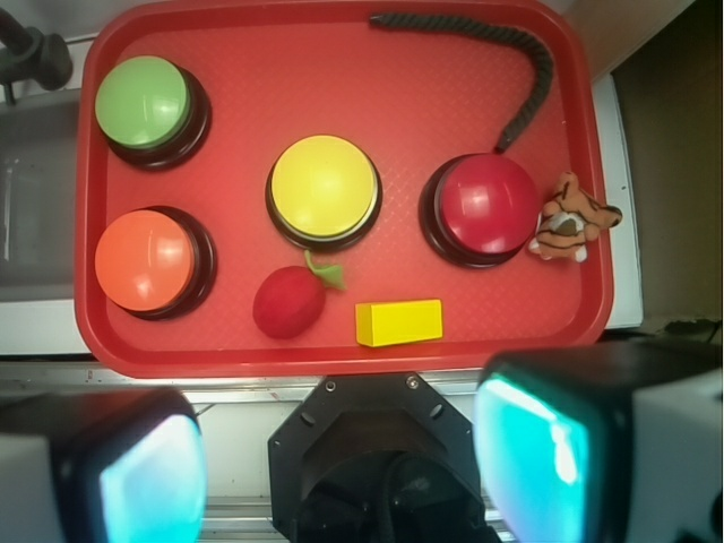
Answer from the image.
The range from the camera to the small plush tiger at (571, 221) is 25.4 cm.
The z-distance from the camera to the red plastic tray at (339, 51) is 29.9 cm.
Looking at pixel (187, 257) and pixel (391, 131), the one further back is pixel (391, 131).
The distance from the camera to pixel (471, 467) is 25.9 cm.
